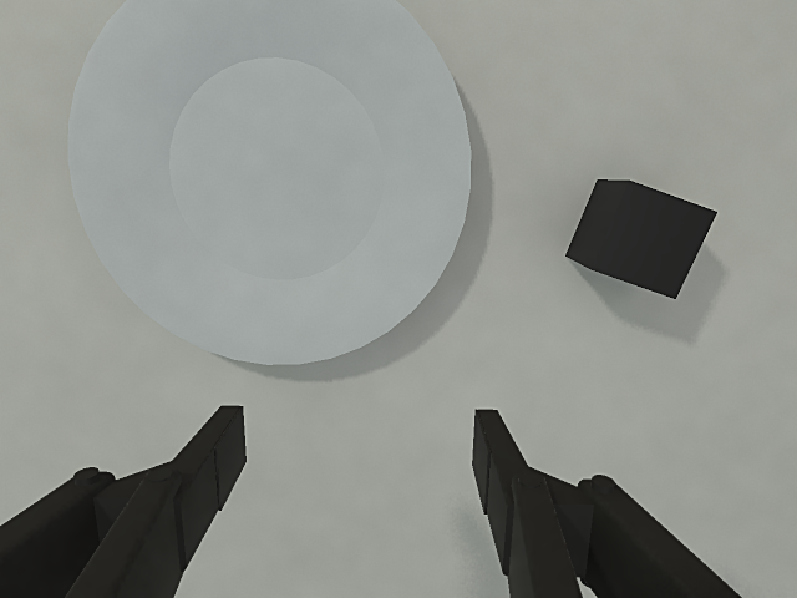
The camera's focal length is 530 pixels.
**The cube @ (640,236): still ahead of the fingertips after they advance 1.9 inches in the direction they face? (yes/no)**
Yes

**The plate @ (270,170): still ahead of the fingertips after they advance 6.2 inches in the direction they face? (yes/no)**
No

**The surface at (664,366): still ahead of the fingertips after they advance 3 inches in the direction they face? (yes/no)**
Yes

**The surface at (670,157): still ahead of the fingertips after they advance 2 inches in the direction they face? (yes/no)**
Yes

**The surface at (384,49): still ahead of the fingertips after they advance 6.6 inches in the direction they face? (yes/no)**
No

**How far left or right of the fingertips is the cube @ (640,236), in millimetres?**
106 millimetres to the right

